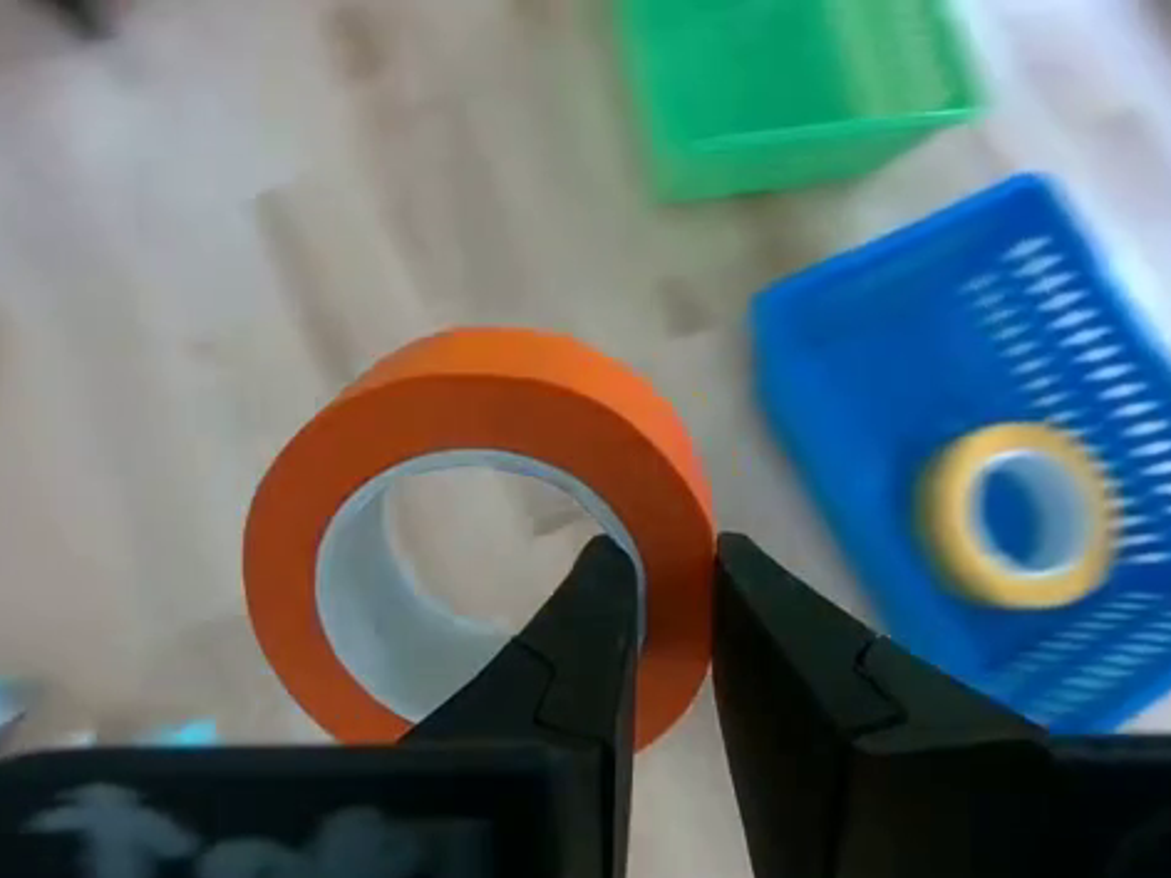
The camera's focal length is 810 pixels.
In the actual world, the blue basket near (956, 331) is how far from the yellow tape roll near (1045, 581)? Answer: Around 3.8 inches
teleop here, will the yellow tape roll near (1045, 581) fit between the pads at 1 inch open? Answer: No
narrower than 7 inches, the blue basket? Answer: Yes
